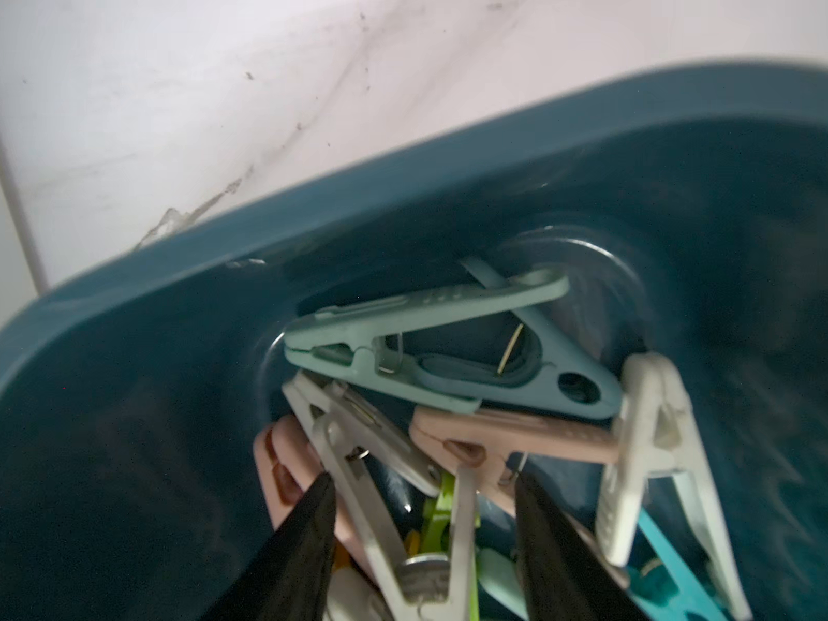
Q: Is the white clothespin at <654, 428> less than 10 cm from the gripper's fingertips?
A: Yes
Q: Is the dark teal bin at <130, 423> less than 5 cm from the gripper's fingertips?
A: No
